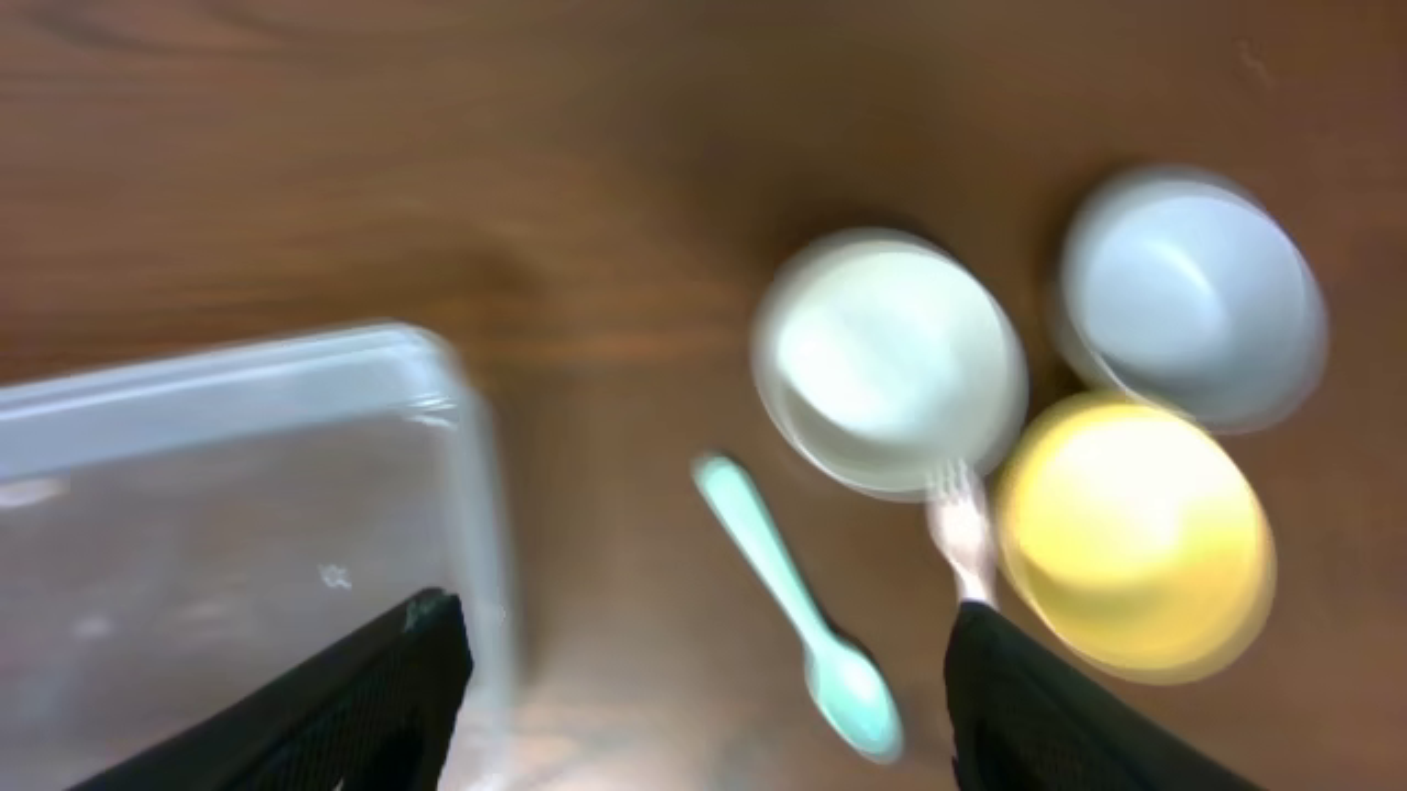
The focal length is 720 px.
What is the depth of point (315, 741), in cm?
6.2
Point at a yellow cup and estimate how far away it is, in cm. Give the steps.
Position in the image: (1131, 519)
Edge pixels: (1049, 626), (1223, 452)
Apparent span = √((1223 − 1049)² + (626 − 452)²) = 246 px
Real span ≈ 11.6 cm
Depth = focal length × real span ÷ apparent span = 720 × 11.6 ÷ 246 = 34.0 cm
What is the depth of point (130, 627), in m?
0.349
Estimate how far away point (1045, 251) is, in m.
0.393
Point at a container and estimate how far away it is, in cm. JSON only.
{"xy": [251, 484], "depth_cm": 36.1}
